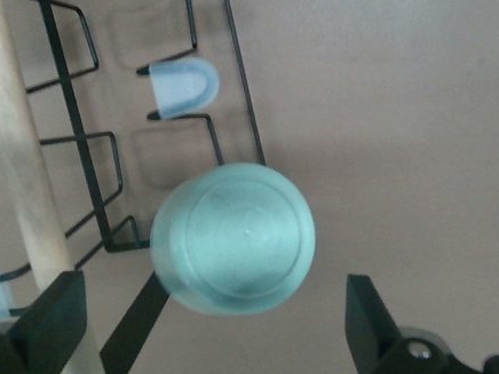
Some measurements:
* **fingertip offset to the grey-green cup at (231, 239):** 0.003 m to the right, 0.001 m up, 0.041 m forward
